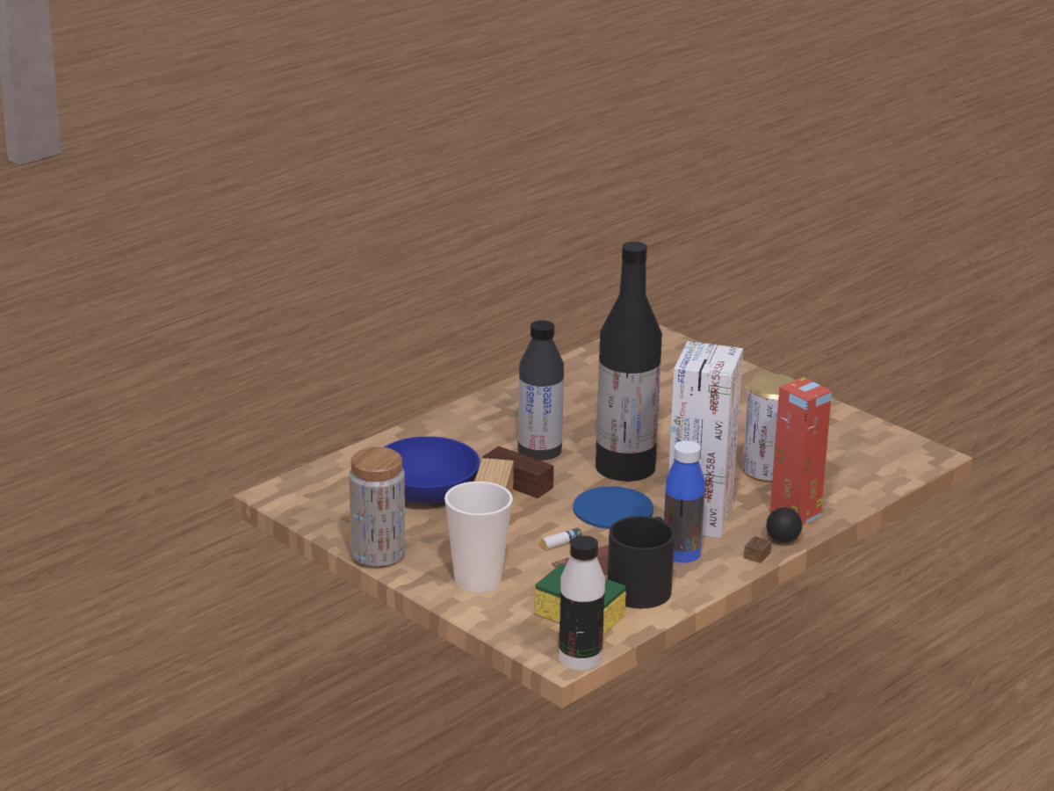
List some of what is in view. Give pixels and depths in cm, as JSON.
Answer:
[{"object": "jar", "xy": [377, 507], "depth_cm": 258.1}, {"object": "bottle", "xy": [629, 377], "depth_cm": 275.0}]

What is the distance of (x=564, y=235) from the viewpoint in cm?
540.5

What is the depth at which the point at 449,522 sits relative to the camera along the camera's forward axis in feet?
8.377

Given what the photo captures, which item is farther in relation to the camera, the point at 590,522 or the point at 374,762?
the point at 374,762

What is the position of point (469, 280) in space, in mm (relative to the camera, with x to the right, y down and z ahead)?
(-131, -261, 5160)

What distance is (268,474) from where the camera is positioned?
14.250 ft

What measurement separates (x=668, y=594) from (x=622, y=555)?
0.082m

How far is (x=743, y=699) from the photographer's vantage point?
145.70 inches

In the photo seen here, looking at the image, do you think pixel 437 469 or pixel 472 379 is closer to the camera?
pixel 437 469

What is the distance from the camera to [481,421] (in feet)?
9.684

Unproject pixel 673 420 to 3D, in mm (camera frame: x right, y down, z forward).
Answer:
(171, 29, 2642)

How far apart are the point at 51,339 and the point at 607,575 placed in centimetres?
255.0

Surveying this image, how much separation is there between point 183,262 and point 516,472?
2.600 m

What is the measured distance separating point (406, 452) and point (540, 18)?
4.259 meters

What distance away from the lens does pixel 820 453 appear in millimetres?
2698

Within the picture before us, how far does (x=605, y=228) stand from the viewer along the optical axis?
5448 millimetres

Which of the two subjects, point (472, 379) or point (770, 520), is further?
point (472, 379)

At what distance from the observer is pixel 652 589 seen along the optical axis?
2.545 m
